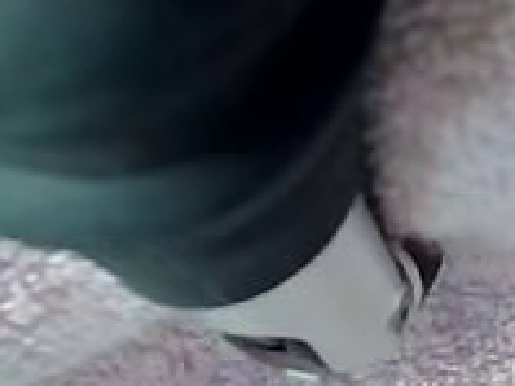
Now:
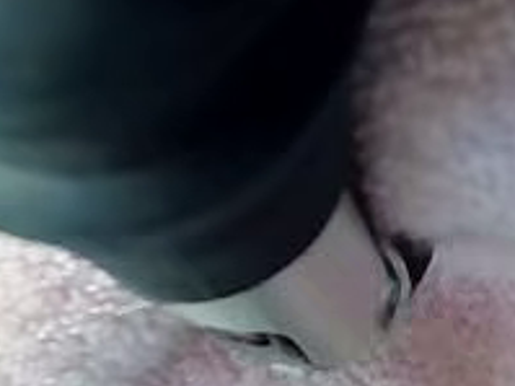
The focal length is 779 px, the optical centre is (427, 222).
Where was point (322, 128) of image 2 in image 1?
on the gripper
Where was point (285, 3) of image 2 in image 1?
on the gripper
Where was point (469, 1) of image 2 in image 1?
moved
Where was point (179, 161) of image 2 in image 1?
on the gripper
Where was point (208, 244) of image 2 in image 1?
on the gripper
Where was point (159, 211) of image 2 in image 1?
on the gripper
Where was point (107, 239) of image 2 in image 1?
on the gripper
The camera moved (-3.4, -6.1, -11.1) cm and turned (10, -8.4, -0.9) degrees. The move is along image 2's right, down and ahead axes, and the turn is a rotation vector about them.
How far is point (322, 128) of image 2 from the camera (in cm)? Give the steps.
In image 1: it moves with the camera, so can't triangulate
Estimated depth: about 7.7 cm
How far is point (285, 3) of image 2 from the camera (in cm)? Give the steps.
In image 1: it moves with the camera, so can't triangulate
Estimated depth: about 6.3 cm
